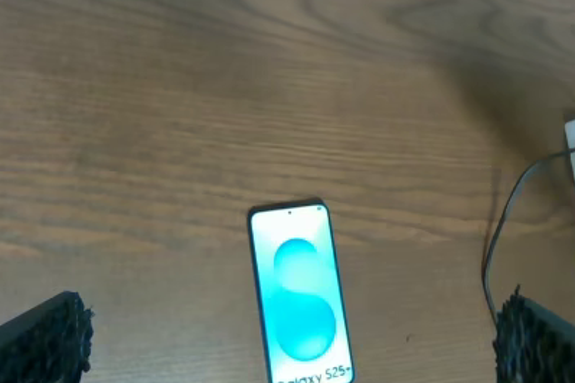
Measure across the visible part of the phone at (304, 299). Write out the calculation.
Physical size ≈ 7.5 cm
Opposite edges: (259, 306), (342, 295)
Size in pixels = √((342 - 259)² + (306 - 295)²) = 84 px
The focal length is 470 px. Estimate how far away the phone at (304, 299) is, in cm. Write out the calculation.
Distance = focal length × physical size / size in pixels = 470 × 7.5 / 84 = 42.0 cm
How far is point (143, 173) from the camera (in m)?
0.380
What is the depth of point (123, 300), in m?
0.353
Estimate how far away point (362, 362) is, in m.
0.414
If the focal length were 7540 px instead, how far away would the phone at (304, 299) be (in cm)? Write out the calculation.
Distance = focal length × physical size / size in pixels = 7540 × 7.5 / 84 = 673.2 cm
